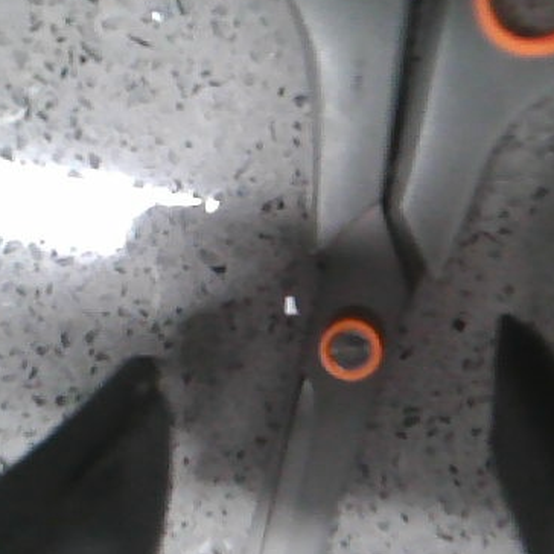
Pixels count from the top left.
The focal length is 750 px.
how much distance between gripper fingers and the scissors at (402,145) 4.3 cm.
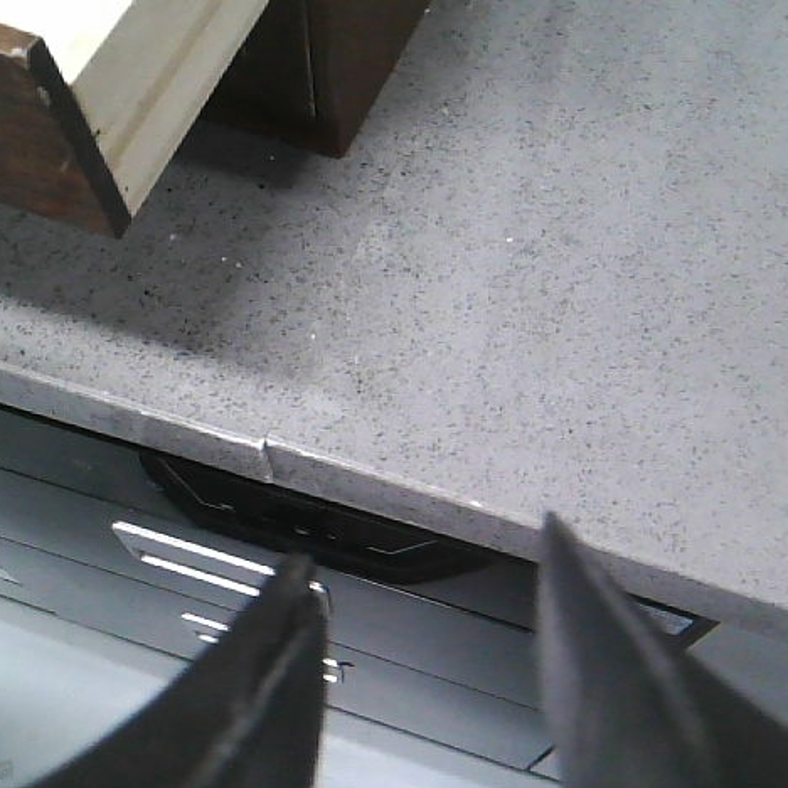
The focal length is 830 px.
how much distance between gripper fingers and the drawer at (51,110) 18.5 cm.
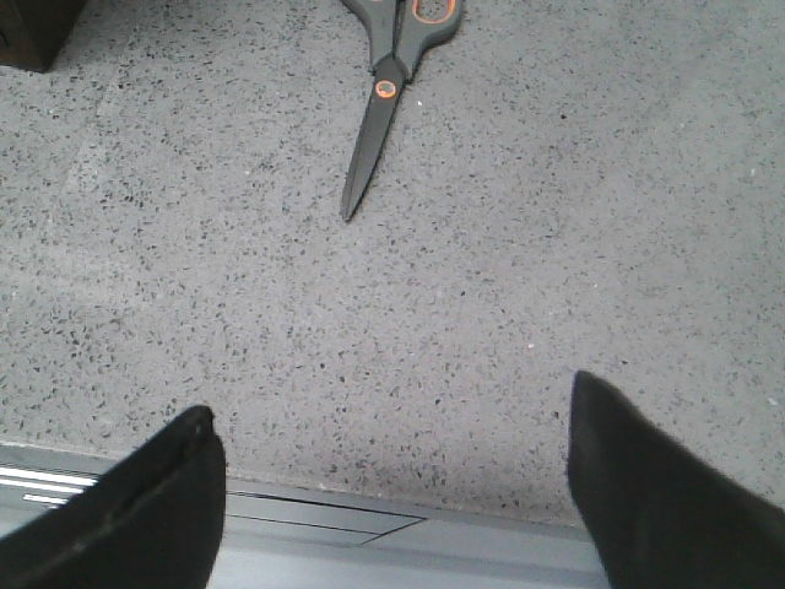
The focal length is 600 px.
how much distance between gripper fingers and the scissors 27.2 cm.
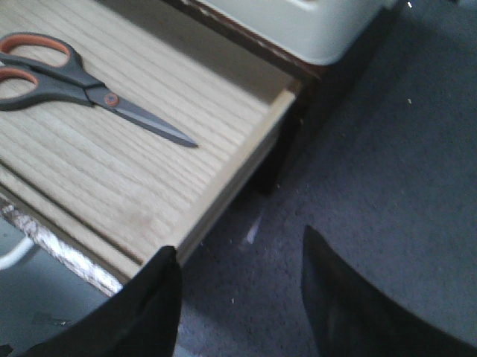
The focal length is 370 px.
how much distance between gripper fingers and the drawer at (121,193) 16.9 cm.
